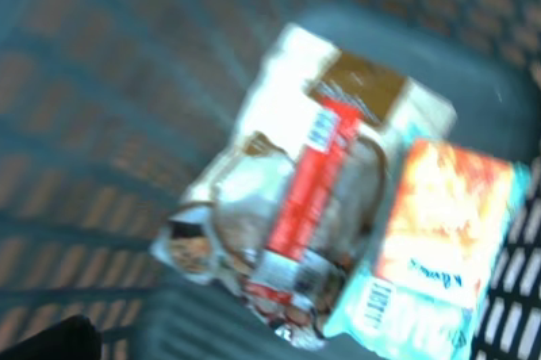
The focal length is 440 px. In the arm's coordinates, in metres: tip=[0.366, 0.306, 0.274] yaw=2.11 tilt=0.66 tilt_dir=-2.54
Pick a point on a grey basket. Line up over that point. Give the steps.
Grey basket: at (75, 54)
Spot straight below the gripper: (335, 293)
Gap right in the picture ~ -0.112 m
Gap up in the picture ~ 0.107 m
Picture right, in the arm's axes = (cos(yaw), sin(yaw)) = (cos(2.11), sin(2.11)) = (-0.513, 0.858)
Picture up, in the arm's axes = (-sin(yaw), cos(yaw)) = (-0.858, -0.513)
Move = gap right * picture right + gap up * picture up = -0.112 * (-0.513, 0.858) + 0.107 * (-0.858, -0.513) = (-0.034, -0.151) m
Goal = tip + move = (0.366, 0.306) + (-0.034, -0.151) = (0.332, 0.155) m
Distance to move = sqrt((-0.034)**2 + (-0.151)**2) = 0.155 m
Lined up already (within 0.02 m)? 0.155 >= 0.02, so no
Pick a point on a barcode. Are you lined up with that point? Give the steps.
Barcode: at (322, 131)
Spot straight below the gripper: (335, 293)
Gap right in the picture ~ -0.010 m
Gap up in the picture ~ 0.121 m
Picture right, in the arm's axes = (cos(yaw), sin(yaw)) = (cos(2.11), sin(2.11)) = (-0.513, 0.858)
Picture up, in the arm's axes = (-sin(yaw), cos(yaw)) = (-0.858, -0.513)
Move = gap right * picture right + gap up * picture up = -0.010 * (-0.513, 0.858) + 0.121 * (-0.858, -0.513) = (-0.099, -0.071) m
Goal = tip + move = (0.366, 0.306) + (-0.099, -0.071) = (0.267, 0.235) m
Distance to move = sqrt((-0.099)**2 + (-0.071)**2) = 0.122 m
Lined up (within 0.02 m)? 0.122 >= 0.02, so no
